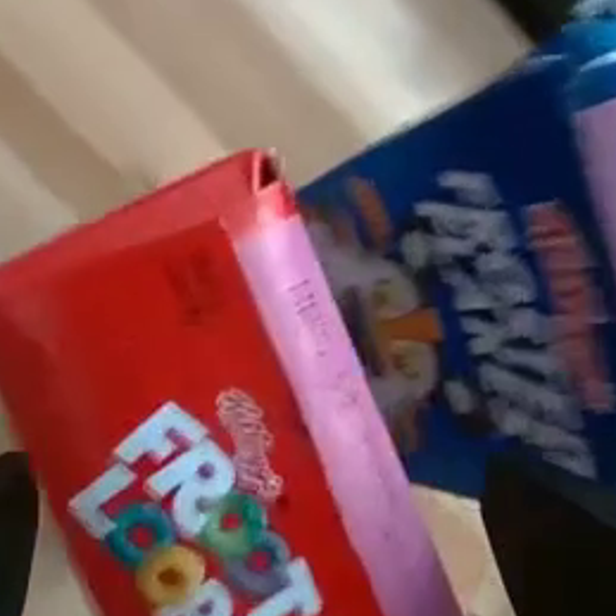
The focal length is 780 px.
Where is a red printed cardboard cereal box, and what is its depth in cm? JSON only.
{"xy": [158, 331], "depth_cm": 7.7}
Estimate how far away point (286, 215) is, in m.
0.08
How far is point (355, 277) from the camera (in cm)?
15.9
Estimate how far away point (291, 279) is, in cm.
7.9
